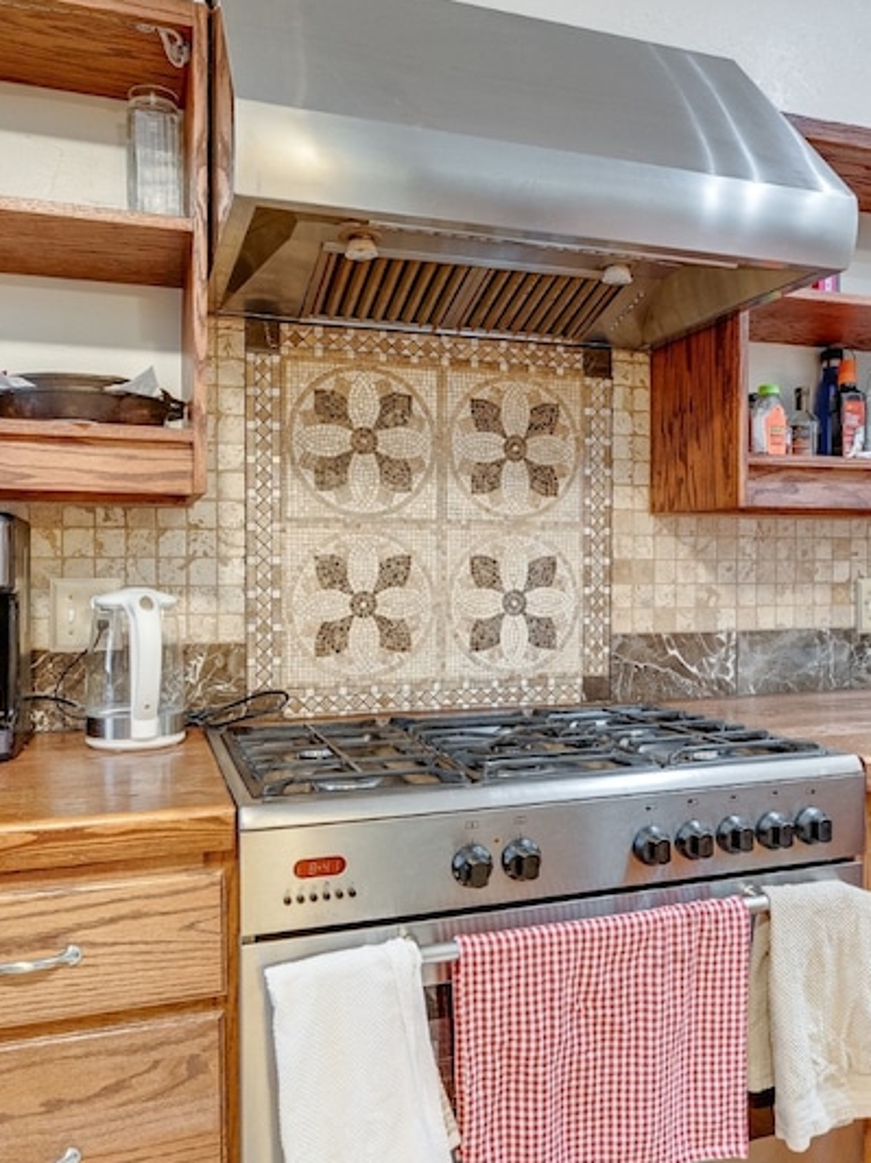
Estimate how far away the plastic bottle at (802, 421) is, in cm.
205.1
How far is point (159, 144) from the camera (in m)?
1.544
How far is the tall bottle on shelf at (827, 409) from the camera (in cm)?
208.2
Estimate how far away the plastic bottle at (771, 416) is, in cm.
189.2
